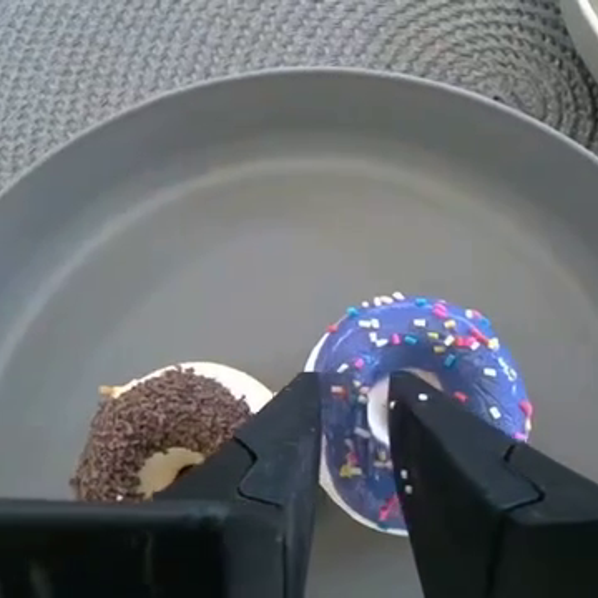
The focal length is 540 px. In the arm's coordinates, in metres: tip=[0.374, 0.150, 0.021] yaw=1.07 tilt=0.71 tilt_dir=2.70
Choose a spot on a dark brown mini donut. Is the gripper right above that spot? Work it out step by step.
Dark brown mini donut: pixel (153, 427)
Going straight down, the gripper lands at: (340, 398)
Gap right in the image ≈ -0.038 m
Gap up in the image ≈ -0.006 m
Image right, in the arm's axes = (cos(yaw), sin(yaw)) = (cos(1.07), sin(1.07)) = (0.480, 0.877)
Image up, in the arm's axes = (-sin(yaw), cos(yaw)) = (-0.877, 0.480)
Move = gap right × image right + gap up × image up = -0.038 × (0.480, 0.877) + (-0.006) × (-0.877, 0.480) = (-0.013, -0.036) m
Goal = tip + move = (0.374, 0.150) + (-0.013, -0.036) = (0.361, 0.114) m
Length of the move = √((-0.013)² + (-0.036)²) = 0.038 m
Lined up (within 0.02 m)? 0.038 ≥ 0.02, so no
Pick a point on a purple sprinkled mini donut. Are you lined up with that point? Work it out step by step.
Purple sprinkled mini donut: pixel (452, 359)
Going straight down, the gripper lands at: (340, 398)
Gap right in the image ≈ 0.023 m
Gap up in the image ≈ 0.007 m
Image right, in the arm's axes = (cos(yaw), sin(yaw)) = (cos(1.07), sin(1.07)) = (0.480, 0.877)
Image up, in the arm's axes = (-sin(yaw), cos(yaw)) = (-0.877, 0.480)
Move = gap right × image right + gap up × image up = 0.023 × (0.480, 0.877) + 0.007 × (-0.877, 0.480) = (0.005, 0.024) m
Goal = tip + move = (0.374, 0.150) + (0.005, 0.024) = (0.379, 0.174) m
Length of the move = √(0.005² + 0.024²) = 0.025 m
Lined up (within 0.02 m)? 0.025 ≥ 0.02, so no
